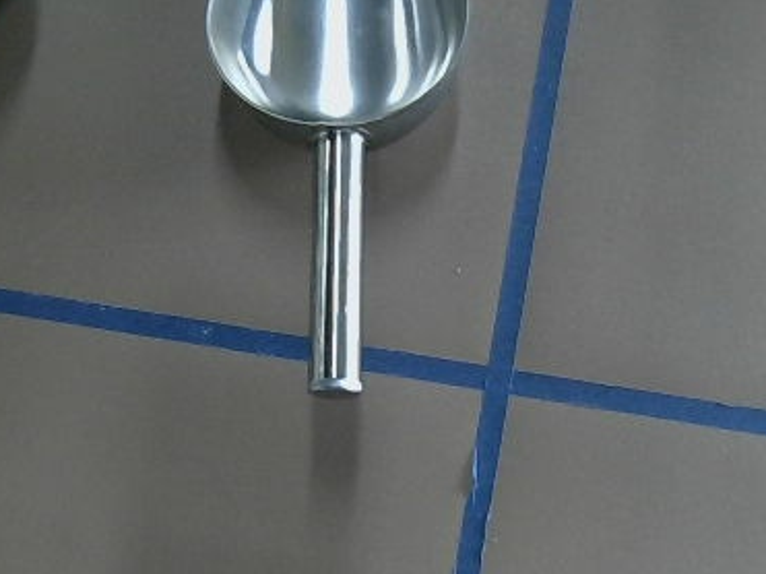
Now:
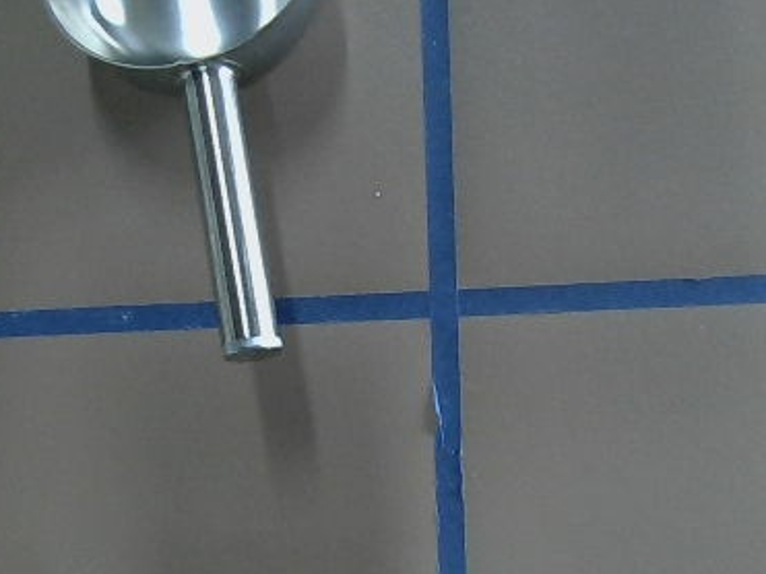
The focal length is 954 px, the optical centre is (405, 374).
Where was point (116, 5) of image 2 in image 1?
[266, 55]
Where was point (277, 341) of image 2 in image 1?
[359, 386]
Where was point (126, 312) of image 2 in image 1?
[207, 327]
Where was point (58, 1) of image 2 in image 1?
[217, 40]
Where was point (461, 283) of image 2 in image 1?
[517, 365]
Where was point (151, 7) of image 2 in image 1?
[294, 63]
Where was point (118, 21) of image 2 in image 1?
[265, 70]
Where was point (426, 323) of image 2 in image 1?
[479, 394]
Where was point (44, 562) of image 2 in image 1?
[80, 541]
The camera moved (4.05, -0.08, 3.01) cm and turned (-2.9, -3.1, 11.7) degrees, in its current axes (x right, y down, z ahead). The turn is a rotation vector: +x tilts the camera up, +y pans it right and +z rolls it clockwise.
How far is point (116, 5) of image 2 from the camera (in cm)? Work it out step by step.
In image 1: (266, 55)
Lens distortion: small
With the camera's turn undone = (266, 55) rotated by (2.9, 3.1, -11.7) degrees = (249, 34)
Shift in x = 249 - 116 = 133 px
Pixels from centre = 249 - 405 = -156 px
Depth = (focal length · move right - pixels from centre · move ahead) / shift = (954 · 4.05 - (-156) · 3.01) / 133 = (3863.7 - (-469.56)) / 133 = 4333.26 / 133 = 32.6 cm
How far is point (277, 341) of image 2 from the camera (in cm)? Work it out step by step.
In image 1: (359, 386)
Lens distortion: small
With the camera's turn undone = (359, 386) rotated by (2.9, 3.1, -11.7) degrees = (409, 342)
Shift in x = 409 - 277 = 132 px
Pixels from centre = 409 - 405 = 4 px
Depth = (focal length · move right - pixels from centre · move ahead) / shift = (954 · 4.05 - 4 · 3.01) / 132 = (3863.7 - 12.04) / 132 = 3851.66 / 132 = 29.2 cm
